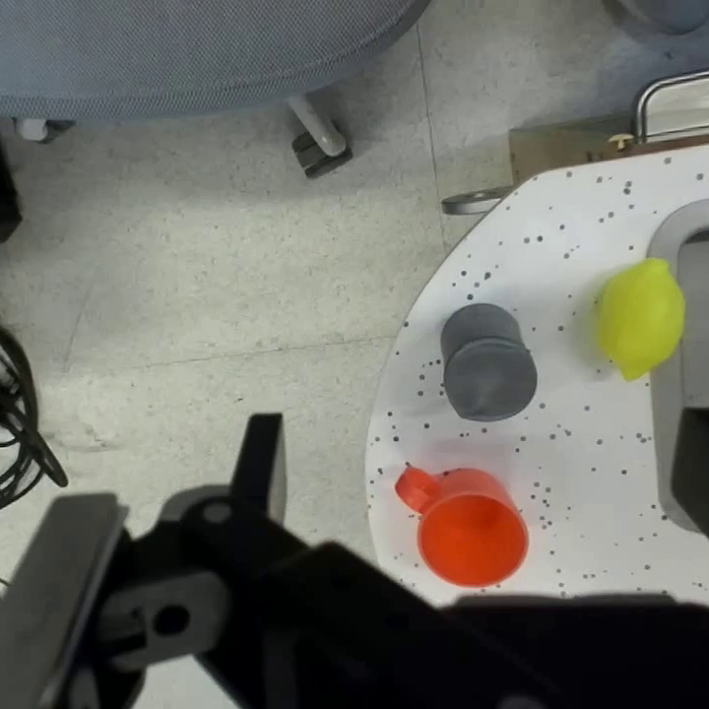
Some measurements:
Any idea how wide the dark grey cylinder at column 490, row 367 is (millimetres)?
about 40 millimetres

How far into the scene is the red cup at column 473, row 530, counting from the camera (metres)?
about 0.395 metres

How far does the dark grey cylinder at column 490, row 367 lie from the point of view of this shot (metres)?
about 0.331 metres

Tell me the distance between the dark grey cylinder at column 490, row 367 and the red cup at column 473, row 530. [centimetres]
about 11.1 centimetres

